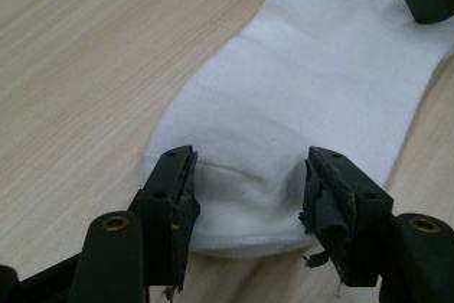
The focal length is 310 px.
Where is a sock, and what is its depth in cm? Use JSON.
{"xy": [314, 81], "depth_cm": 12.6}
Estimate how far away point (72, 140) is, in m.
0.124
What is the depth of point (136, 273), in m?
0.054
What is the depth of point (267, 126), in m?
0.108
